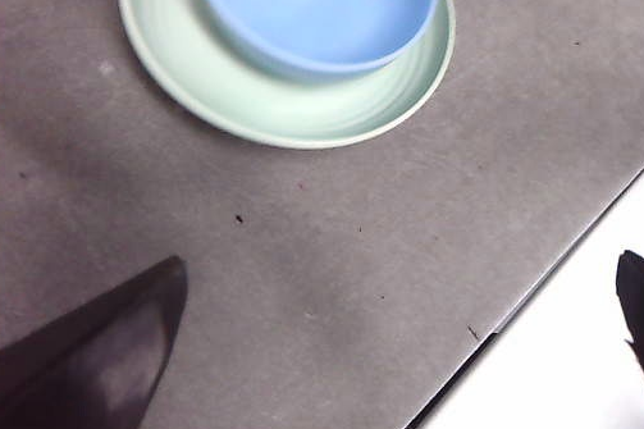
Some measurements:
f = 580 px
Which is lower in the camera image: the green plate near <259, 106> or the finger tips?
The finger tips are lower in the camera image.

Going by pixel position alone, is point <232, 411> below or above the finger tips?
Point <232, 411> appears below the finger tips in the image.

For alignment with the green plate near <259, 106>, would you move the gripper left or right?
Looks like left.

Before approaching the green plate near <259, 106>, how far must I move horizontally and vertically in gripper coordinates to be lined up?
Move the gripper 9.4 centimetres to the left and 4.6 centimetres down.

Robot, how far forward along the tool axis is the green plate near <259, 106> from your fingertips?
About 25.0 centimetres.

